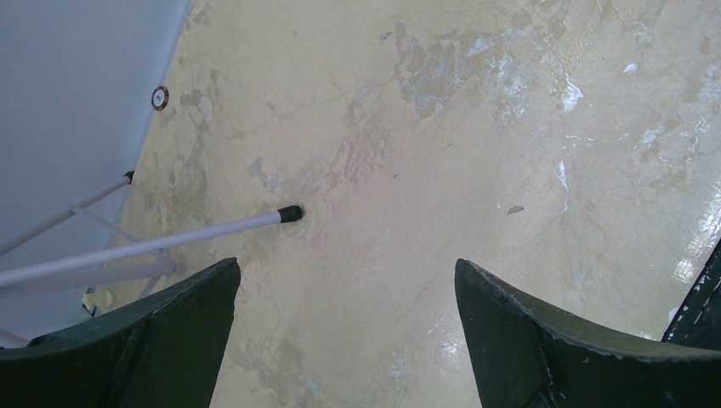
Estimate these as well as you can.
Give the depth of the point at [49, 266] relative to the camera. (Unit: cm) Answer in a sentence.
In this image, the depth of the point at [49, 266] is roughly 34.1cm.
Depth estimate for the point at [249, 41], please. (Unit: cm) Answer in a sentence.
From where the picture was taken, the point at [249, 41] is about 50.1cm away.
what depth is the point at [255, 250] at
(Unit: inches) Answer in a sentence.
Along the camera's viewing axis, the point at [255, 250] is 18.7in out.
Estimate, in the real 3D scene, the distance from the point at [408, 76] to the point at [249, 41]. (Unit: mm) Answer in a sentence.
The estimated distance from the point at [249, 41] to the point at [408, 76] is 249mm.
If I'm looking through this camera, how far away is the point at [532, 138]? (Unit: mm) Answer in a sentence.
Along the camera's viewing axis, the point at [532, 138] is 336mm out.
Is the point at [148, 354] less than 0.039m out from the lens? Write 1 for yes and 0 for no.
0
